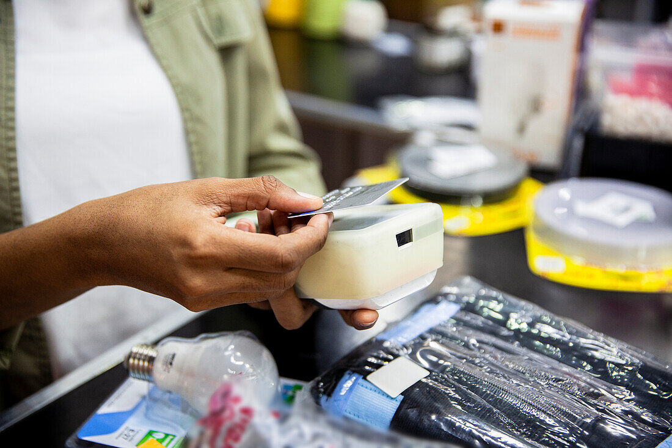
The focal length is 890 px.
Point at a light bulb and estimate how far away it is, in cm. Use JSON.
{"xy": [206, 366], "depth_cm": 53.0}
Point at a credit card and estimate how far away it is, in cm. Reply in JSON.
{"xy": [354, 196], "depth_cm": 53.5}
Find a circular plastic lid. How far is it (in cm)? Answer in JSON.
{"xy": [460, 171], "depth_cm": 81.9}
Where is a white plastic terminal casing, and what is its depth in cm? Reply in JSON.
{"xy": [376, 257], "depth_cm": 52.1}
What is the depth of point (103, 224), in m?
0.522
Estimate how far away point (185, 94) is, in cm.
74.0
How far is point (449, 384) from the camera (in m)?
0.530
